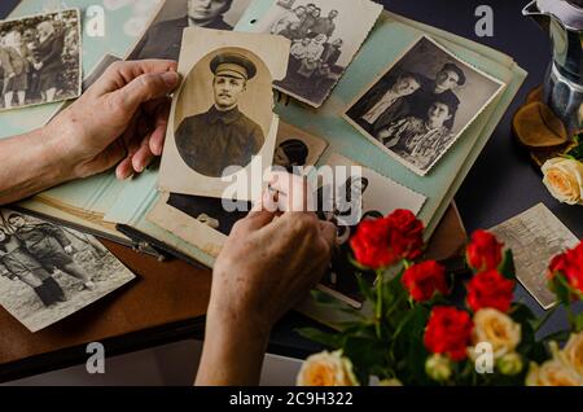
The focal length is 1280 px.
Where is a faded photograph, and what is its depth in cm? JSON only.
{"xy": [222, 113], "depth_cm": 99.0}
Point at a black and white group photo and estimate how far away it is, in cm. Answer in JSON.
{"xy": [422, 105], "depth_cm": 102.9}
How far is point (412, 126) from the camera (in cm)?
102.1
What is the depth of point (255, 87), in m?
0.993
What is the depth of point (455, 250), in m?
0.967
